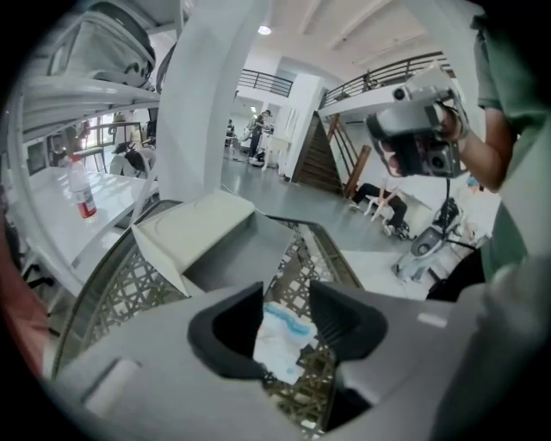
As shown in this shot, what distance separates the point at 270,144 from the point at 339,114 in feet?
7.369

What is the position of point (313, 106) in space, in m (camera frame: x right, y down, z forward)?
(0.524, -1.753, 1.564)

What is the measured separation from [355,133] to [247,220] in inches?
160.24

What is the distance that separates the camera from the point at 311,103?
154.5 centimetres

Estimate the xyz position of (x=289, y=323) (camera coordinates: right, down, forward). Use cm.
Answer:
(1.8, 17.3, 18.7)

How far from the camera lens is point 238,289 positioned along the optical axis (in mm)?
90

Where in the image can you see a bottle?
(82, 194)

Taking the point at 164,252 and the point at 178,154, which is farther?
the point at 178,154

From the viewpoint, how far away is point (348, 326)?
0.198ft

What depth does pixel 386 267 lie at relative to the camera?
1059 millimetres

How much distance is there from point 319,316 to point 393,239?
232.2 cm

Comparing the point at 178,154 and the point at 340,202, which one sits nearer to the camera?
the point at 178,154

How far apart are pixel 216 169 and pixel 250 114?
13.173 ft

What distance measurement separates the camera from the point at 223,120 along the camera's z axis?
1.380 ft

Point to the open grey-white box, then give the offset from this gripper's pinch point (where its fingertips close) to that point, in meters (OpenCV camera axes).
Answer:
(211,237), offset (-0.135, -0.024, 0.116)

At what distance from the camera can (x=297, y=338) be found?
169 millimetres

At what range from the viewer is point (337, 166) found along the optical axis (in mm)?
2798

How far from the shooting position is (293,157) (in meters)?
2.021

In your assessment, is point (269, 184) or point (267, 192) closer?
point (267, 192)
